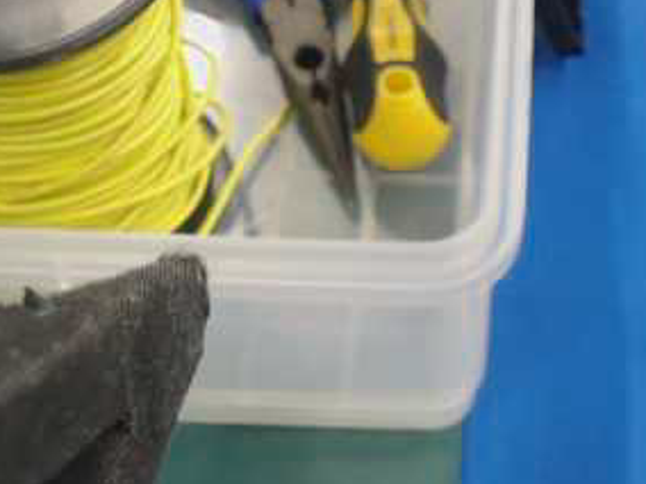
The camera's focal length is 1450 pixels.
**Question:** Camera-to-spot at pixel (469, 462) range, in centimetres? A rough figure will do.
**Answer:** 34

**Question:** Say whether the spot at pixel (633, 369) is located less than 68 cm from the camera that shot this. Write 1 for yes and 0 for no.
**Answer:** 1

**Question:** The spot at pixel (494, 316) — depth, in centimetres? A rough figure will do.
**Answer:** 37

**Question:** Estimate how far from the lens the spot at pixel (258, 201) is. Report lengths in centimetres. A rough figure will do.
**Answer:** 39

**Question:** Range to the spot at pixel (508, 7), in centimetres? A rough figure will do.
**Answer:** 32

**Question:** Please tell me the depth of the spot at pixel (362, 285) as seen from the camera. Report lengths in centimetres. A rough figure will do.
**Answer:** 29

